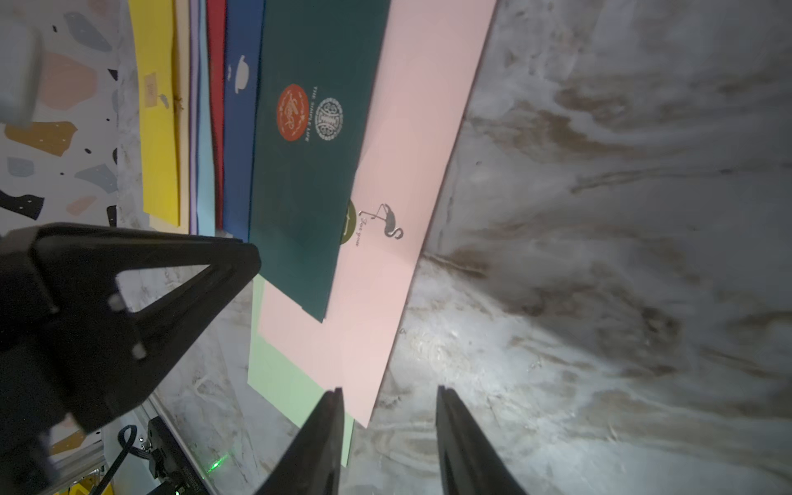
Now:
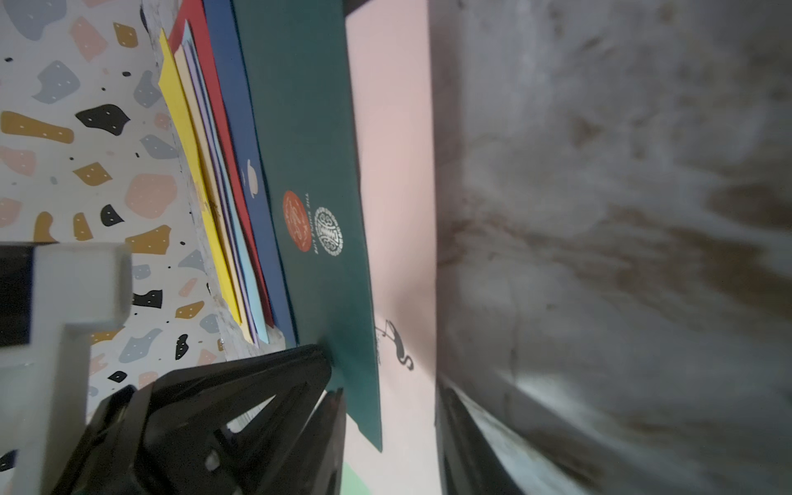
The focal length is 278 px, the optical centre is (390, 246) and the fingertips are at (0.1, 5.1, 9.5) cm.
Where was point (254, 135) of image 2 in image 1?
[259, 32]
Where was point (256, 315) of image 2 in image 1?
[203, 215]
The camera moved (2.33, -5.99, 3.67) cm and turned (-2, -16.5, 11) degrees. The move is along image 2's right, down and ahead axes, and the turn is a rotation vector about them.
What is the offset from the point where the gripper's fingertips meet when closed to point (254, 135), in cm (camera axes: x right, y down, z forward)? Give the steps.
Same point in image 1: (259, 32)
Lens distortion: small, but non-square pixels can throw off triangulation
Depth ≈ 15.6 cm
Right of the camera ≈ -7.6 cm
Down from the camera ≈ -5.8 cm
Offset = (right, down, depth) - fingertips = (-7.6, -5.8, 15.6) - (0.1, 5.1, 9.5) = (-7.7, -10.9, 6.1) cm
Between the fingers? no
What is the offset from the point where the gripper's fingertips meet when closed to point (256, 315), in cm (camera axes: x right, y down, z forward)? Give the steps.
Same point in image 1: (203, 215)
Lens distortion: small, but non-square pixels can throw off triangulation
Depth ≈ 22.0 cm
Right of the camera ≈ -10.6 cm
Down from the camera ≈ 5.1 cm
Offset = (right, down, depth) - fingertips = (-10.6, 5.1, 22.0) - (0.1, 5.1, 9.5) = (-10.7, 0.0, 12.5) cm
Between the fingers? no
